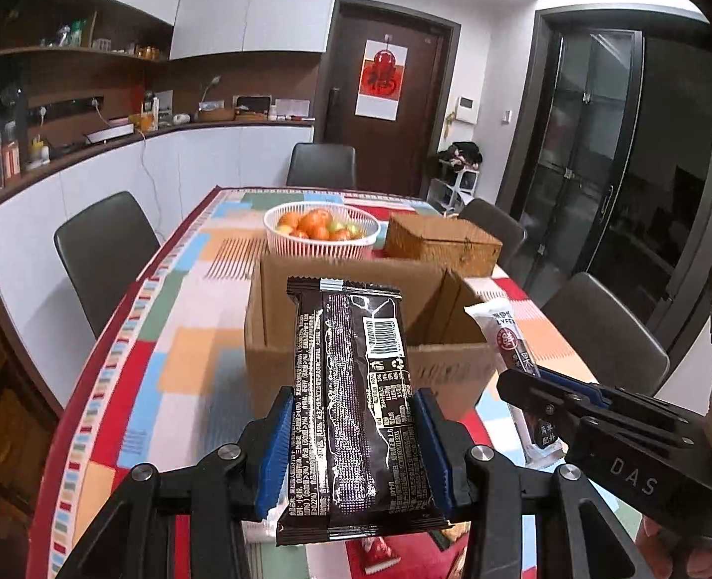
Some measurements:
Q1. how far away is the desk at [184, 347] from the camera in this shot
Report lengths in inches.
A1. 15

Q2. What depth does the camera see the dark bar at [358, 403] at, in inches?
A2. 5

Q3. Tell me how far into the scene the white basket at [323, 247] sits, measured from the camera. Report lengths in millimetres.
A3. 560

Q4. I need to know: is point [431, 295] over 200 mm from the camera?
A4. Yes.

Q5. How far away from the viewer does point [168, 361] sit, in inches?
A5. 14

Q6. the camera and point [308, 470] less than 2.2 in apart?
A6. No.

